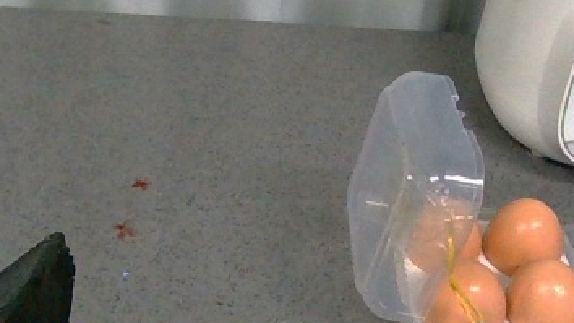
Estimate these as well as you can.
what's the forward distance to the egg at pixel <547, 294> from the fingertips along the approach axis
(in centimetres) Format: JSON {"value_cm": 14.9}
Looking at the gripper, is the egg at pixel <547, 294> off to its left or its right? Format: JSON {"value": "right"}
